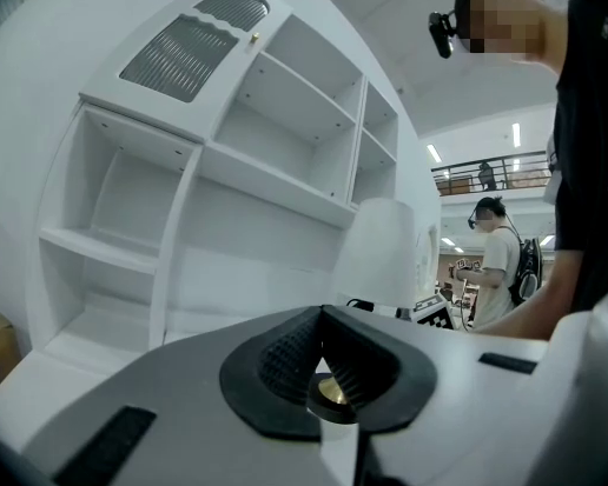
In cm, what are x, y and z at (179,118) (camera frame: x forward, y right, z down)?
(25.0, -23.6, -22.2)

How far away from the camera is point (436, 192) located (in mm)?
1843

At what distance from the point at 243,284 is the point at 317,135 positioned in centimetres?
64.0

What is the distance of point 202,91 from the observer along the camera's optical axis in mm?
260

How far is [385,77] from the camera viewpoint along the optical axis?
112.3 centimetres

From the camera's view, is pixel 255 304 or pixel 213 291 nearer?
pixel 213 291

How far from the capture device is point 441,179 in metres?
3.351

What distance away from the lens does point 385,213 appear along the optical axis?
0.890 ft

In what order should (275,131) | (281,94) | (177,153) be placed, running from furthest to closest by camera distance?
1. (275,131)
2. (281,94)
3. (177,153)

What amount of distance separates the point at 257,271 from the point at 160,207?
373 millimetres

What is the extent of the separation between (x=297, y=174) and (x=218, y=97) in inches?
17.41

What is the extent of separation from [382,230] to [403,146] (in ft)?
4.793

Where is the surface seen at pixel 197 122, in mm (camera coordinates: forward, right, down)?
(270, -207, -220)

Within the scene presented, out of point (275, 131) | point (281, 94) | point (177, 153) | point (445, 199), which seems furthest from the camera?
point (445, 199)

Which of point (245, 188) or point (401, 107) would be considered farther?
point (401, 107)

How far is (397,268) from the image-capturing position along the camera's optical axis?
25.1 cm

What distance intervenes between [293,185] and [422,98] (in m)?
4.610

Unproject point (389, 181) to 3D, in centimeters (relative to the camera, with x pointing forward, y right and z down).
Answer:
(70.4, 37.8, -27.1)

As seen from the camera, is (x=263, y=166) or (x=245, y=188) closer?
(x=263, y=166)

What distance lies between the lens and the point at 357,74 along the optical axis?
547 millimetres

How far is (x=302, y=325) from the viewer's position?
0.095 metres

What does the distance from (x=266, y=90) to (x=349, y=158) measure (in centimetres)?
35.5

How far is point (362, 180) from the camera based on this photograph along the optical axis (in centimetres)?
83.5
